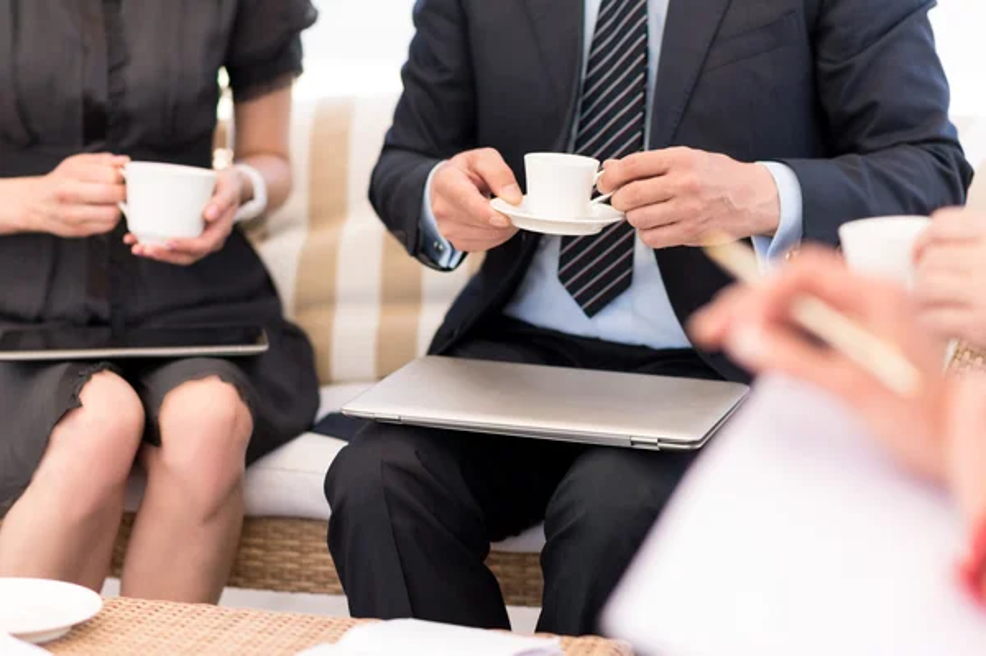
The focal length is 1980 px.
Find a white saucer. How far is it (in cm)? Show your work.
Pixel: (561, 224)
Edges: (493, 207), (625, 219)
Span in pixels = √((625 - 493)² + (219 - 207)²) = 133 px
Actual span ≈ 10.7 cm
Distance = focal length · actual span / span in pixels = 1980 · 10.7 / 133 = 159.3 cm
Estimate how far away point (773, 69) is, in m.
1.779
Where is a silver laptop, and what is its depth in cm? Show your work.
Pixel: (552, 403)
Edges: (349, 403), (733, 410)
Span in pixels = √((733 - 349)² + (410 - 403)²) = 384 px
Actual span ≈ 32.1 cm
Distance = focal length · actual span / span in pixels = 1980 · 32.1 / 384 = 165.5 cm
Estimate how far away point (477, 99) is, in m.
1.909
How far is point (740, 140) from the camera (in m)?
1.789
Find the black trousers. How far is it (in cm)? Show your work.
Pixel: (497, 497)
Edges: (336, 563), (717, 375)
Span in pixels = √((717 - 336)² + (563 - 375)²) = 425 px
Actual span ≈ 35.3 cm
Distance = focal length · actual span / span in pixels = 1980 · 35.3 / 425 = 164.5 cm
